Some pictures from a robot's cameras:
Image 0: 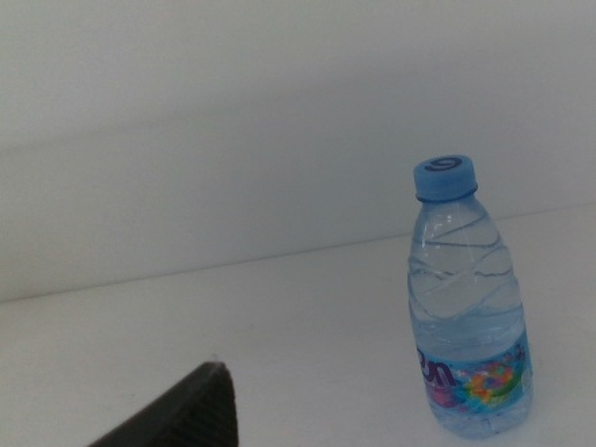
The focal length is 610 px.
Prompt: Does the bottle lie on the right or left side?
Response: right

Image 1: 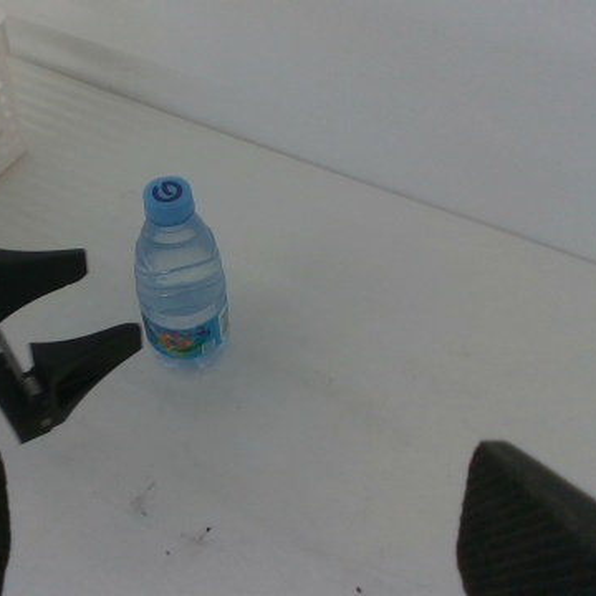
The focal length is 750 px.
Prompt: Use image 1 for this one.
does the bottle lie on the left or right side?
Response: left

